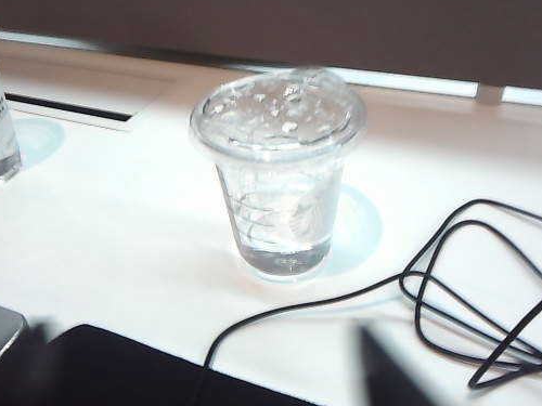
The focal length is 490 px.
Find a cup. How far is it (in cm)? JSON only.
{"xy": [275, 132], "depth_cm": 25.3}
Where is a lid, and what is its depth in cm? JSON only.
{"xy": [297, 114], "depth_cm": 26.3}
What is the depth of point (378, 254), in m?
0.315
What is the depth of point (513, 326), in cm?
26.5
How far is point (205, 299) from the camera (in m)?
0.294
